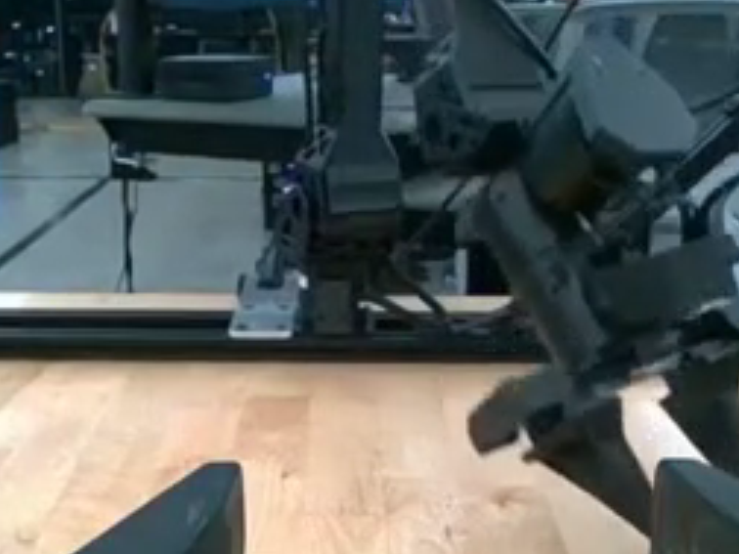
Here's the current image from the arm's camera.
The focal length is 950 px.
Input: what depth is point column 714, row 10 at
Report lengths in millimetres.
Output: approx. 1690 millimetres
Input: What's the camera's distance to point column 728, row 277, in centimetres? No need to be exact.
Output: approx. 46 centimetres
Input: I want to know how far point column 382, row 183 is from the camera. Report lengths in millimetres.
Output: approx. 727 millimetres
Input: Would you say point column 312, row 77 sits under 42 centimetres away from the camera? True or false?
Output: false
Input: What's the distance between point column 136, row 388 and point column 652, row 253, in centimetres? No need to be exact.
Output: approx. 40 centimetres
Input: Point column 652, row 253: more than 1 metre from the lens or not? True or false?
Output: false
